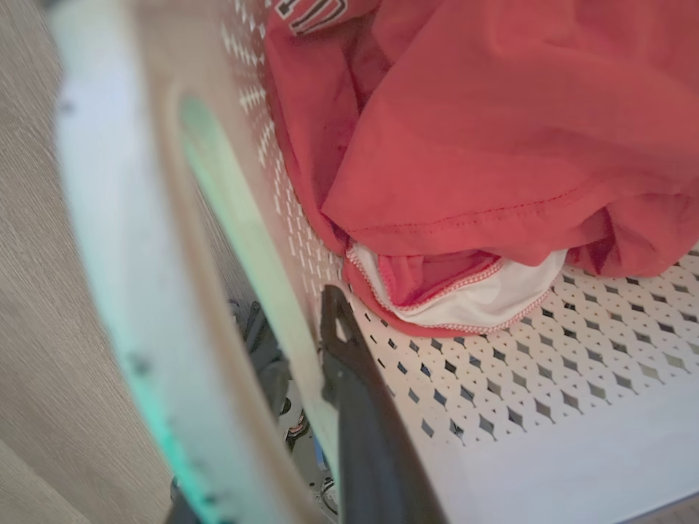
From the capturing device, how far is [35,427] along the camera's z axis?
0.44 m

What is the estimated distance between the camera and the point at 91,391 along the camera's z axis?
1.435 feet

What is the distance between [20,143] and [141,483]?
0.51 meters

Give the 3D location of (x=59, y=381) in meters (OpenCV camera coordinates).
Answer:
(-0.372, 0.155, 0.420)

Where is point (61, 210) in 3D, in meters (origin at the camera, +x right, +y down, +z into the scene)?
(-0.304, -0.054, 0.342)

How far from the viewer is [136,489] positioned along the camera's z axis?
0.53 metres

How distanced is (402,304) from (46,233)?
0.40 meters

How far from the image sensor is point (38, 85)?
0.29 meters

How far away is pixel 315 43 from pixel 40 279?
0.43 meters

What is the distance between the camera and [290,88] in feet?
0.38

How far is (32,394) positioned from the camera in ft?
1.38

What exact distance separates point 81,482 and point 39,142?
0.50 m

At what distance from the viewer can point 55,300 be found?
37.7 cm

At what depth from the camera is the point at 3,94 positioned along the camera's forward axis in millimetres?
286

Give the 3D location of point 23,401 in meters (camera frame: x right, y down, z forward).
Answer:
(-0.426, 0.184, 0.420)

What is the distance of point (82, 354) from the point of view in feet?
1.36

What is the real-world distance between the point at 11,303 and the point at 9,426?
0.663ft
